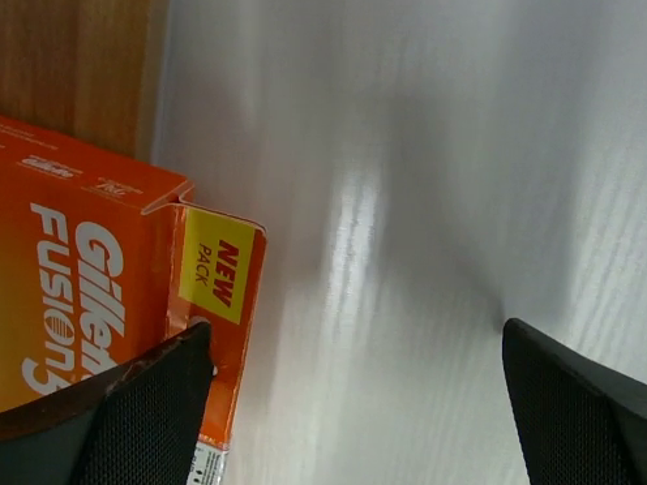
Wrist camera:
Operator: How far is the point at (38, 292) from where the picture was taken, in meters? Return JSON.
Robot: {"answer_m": 0.14}
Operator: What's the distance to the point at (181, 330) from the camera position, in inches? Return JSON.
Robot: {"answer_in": 6}
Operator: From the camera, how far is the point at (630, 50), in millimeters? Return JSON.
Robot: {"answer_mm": 115}
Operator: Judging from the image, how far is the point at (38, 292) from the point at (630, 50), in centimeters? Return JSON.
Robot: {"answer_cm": 16}
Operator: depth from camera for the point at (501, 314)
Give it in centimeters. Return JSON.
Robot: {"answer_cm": 15}
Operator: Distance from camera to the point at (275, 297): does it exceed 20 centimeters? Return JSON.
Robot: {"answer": false}
